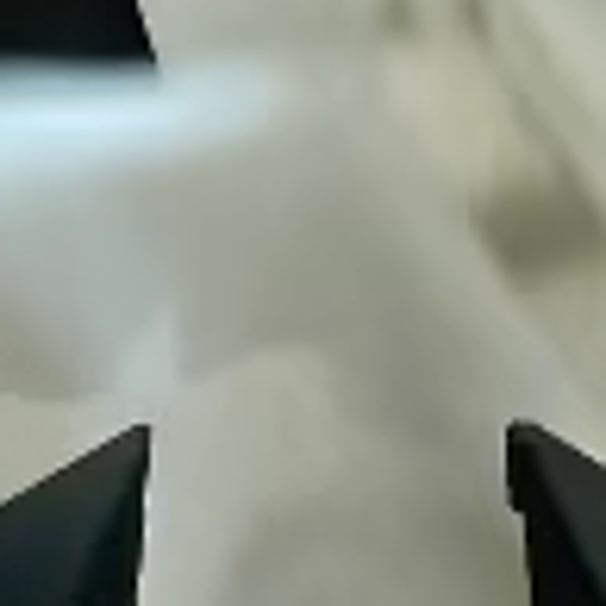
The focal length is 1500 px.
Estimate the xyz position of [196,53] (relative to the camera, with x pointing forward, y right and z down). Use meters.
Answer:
(0.235, -0.017, -0.039)

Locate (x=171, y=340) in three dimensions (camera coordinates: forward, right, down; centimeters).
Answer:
(23.5, -2.0, 0.6)

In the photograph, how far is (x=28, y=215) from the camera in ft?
0.73

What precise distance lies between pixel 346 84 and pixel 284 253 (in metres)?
0.03

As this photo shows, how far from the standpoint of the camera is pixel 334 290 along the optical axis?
0.25m

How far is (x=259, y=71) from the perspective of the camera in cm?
24.1

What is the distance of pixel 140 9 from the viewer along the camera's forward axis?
0.23m

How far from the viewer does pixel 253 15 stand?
24.0 centimetres

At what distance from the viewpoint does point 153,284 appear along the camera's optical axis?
233 millimetres

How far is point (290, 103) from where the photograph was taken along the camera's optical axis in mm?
244

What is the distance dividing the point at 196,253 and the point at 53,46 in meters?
0.04

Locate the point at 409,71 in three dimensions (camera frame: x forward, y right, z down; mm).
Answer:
(255, 18, -40)

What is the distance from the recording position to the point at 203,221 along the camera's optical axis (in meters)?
0.24

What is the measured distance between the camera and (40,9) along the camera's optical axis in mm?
222

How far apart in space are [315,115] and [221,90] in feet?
0.06

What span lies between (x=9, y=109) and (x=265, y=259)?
0.159 ft
